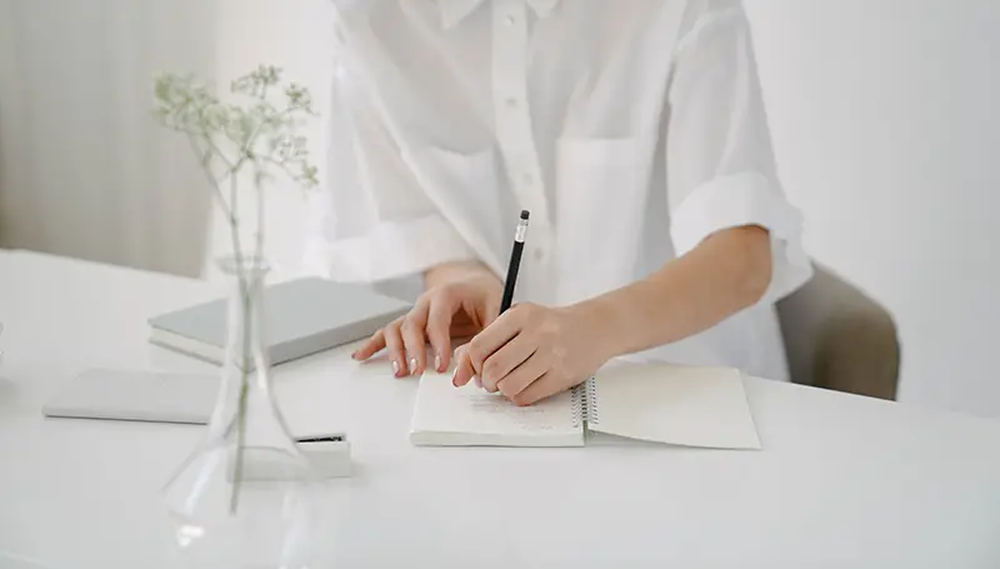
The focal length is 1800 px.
> How far is the gray notebook cover at column 284, row 320 located from the black pencil at column 514, row 261? Tell me briefly.
Best guess: 0.7 ft.
> camera to the gray notebook cover at column 284, row 320 distance pls
Tell me briefly.
I'd estimate 5.1 ft.
> closest to cam between the black pencil at column 514, row 261 and pixel column 653, row 120? Tell me briefly.
The black pencil at column 514, row 261.
> I want to know how far the open notebook at column 593, row 409 is from the camera. Tell me briefly.
Looks like 4.5 ft.
